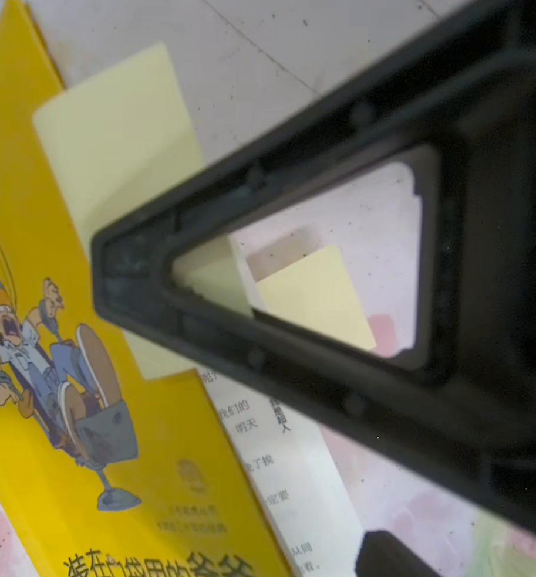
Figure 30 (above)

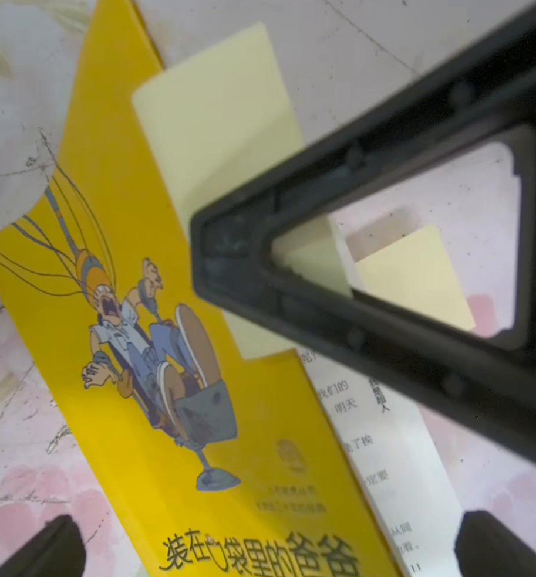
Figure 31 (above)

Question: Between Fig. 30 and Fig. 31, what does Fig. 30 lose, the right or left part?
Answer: Left.

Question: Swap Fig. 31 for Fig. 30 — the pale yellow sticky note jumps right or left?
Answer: Left.

